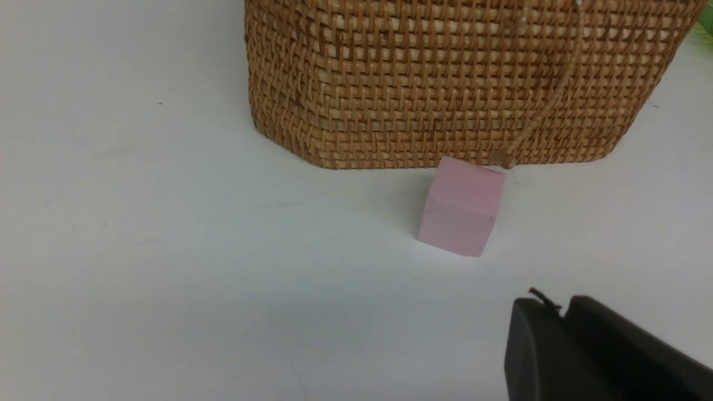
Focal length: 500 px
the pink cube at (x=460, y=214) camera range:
24.7 cm.
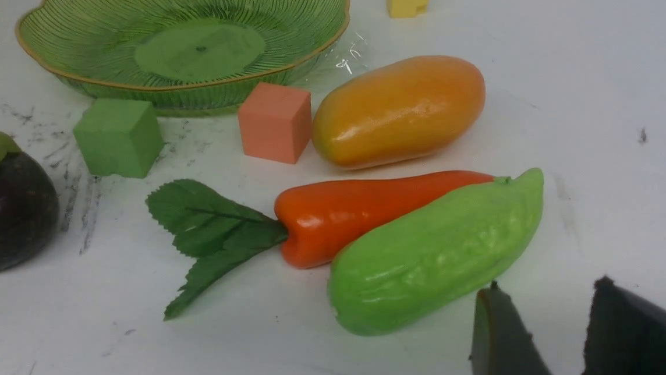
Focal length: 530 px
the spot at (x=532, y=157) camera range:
34.2 cm.
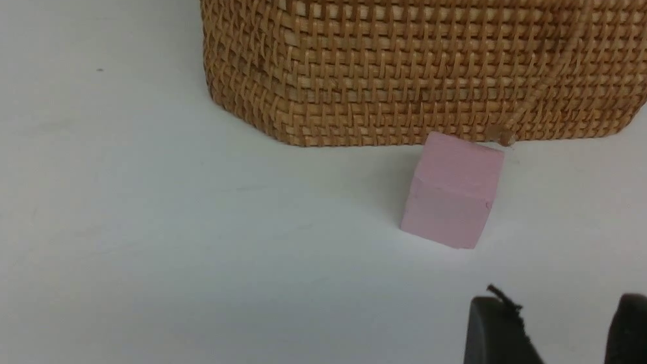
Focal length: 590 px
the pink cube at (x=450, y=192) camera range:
24.3 cm.
